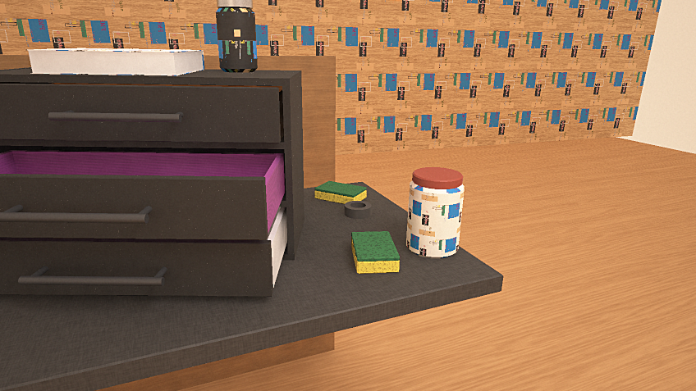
Straight-line distance, point (62, 144) to the jar at (236, 34): 29.9 cm.
Of the pair the book at (116, 61) and the sponge at (340, 192), the one farther out is the sponge.
From the lens, the jar at (236, 34) is about 69.7 cm away.
The depth of point (165, 385) is 131.8 cm.
As for point (593, 342) and point (62, 144), the farther away is point (593, 342).
The distance between the camera and point (50, 169) comes out to 69.8 cm.
